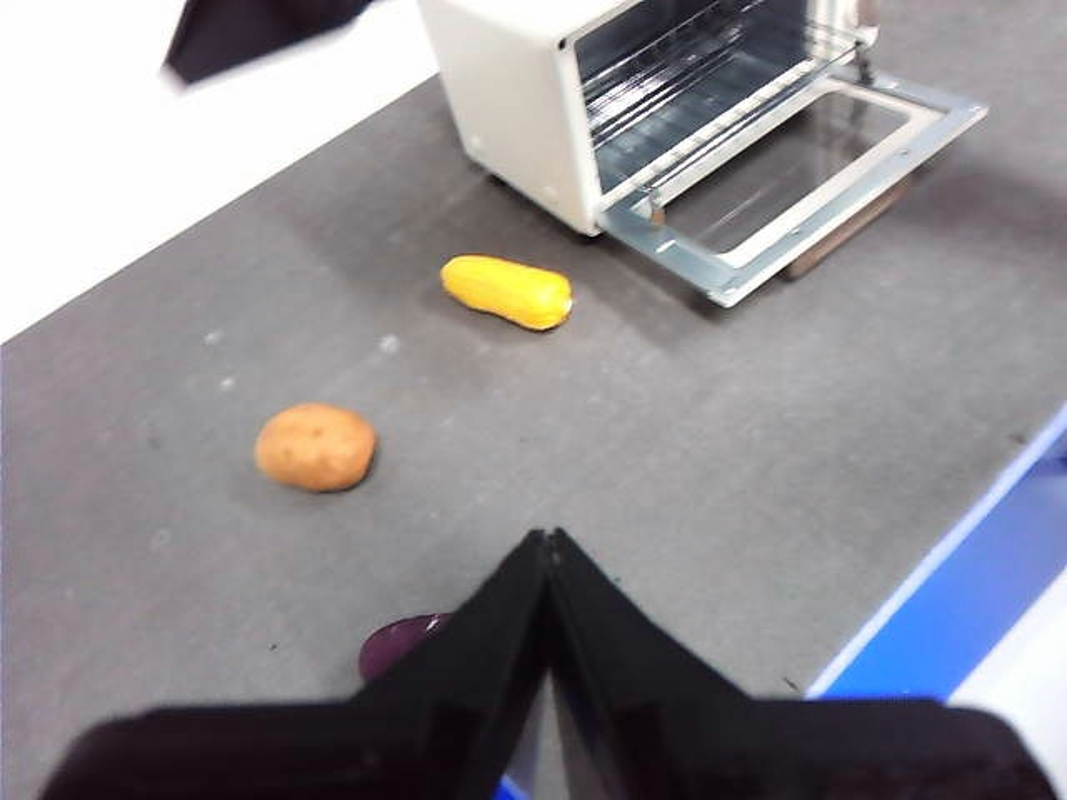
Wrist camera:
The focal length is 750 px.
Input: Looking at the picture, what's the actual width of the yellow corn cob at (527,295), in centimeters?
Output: 4.5cm
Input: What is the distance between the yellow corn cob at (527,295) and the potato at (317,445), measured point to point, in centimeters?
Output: 19.9cm
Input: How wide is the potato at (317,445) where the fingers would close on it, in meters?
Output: 0.083m
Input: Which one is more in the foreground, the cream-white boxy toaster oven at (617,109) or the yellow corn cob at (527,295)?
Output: the yellow corn cob
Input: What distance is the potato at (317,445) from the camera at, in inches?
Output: 21.1in
